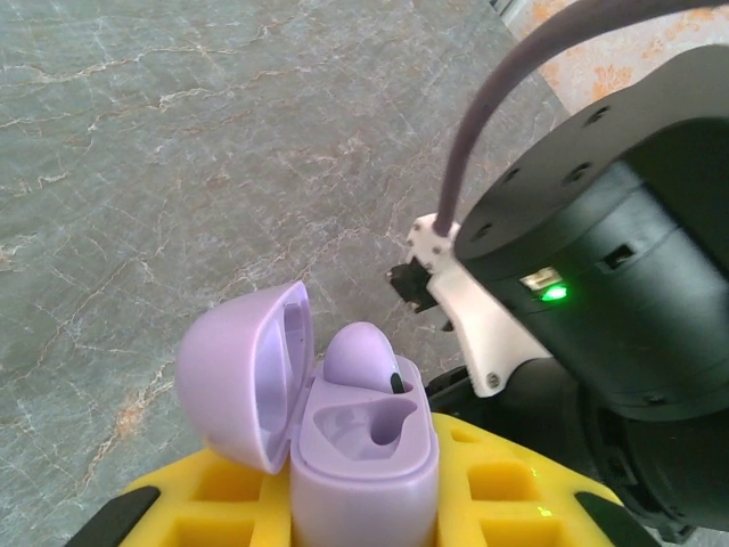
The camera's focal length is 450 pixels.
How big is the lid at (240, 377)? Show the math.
Real span ≈ 2.6 cm
Opposite edges: (222, 456), (262, 290)
Span in pixels = √((262 - 222)² + (456 - 290)²) = 171 px
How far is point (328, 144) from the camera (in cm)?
35.3
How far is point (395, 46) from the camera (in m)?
0.452
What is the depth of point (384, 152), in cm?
37.7
